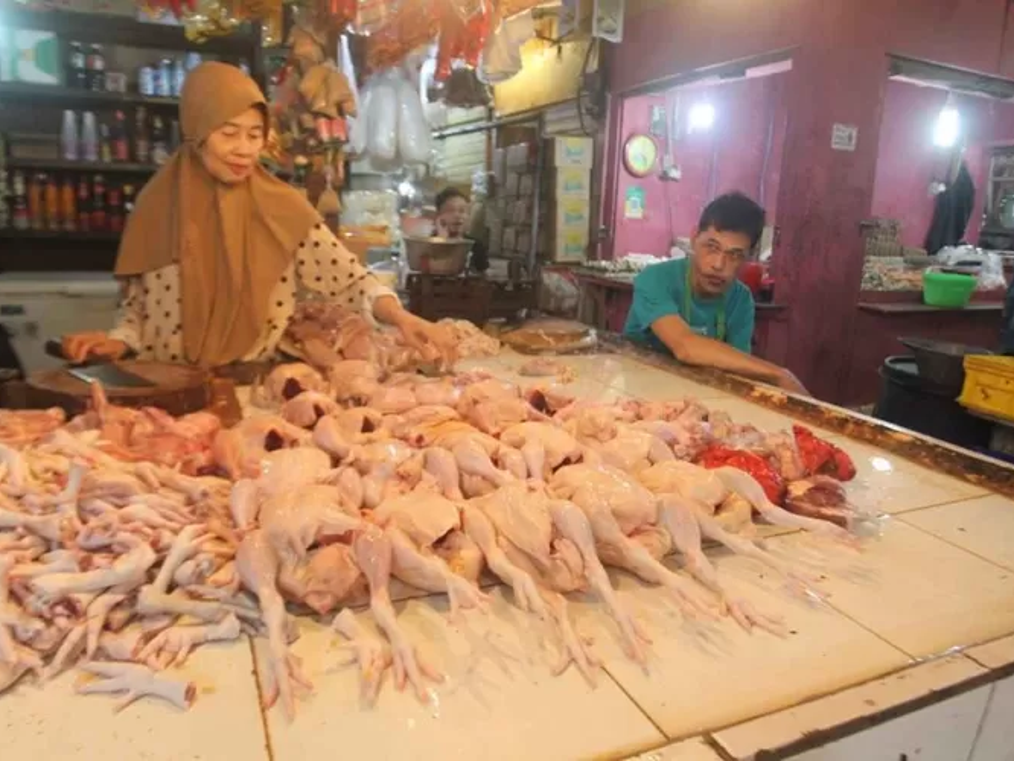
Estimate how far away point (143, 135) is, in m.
4.688
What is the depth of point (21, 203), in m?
4.539
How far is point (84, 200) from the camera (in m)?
4.691
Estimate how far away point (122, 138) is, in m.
4.664
